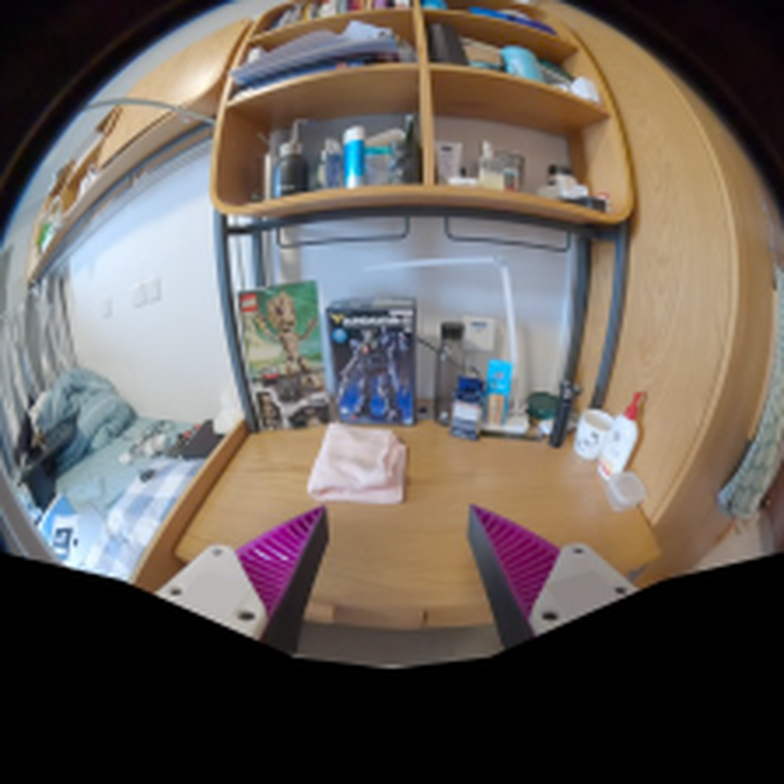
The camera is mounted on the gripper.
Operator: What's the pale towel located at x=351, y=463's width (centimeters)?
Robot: 17.9 cm.
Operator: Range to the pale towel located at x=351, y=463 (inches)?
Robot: 22.6 in.
